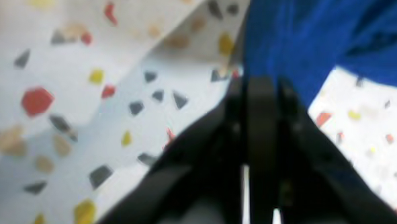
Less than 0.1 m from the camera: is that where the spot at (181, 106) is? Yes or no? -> No.
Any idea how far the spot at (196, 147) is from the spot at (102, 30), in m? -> 0.135
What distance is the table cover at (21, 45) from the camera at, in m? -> 0.195
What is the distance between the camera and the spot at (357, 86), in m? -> 0.251
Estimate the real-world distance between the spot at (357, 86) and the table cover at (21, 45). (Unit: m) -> 0.208
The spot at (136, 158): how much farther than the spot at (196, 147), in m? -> 0.115
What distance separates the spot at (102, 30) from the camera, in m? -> 0.205
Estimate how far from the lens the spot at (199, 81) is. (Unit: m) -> 0.219
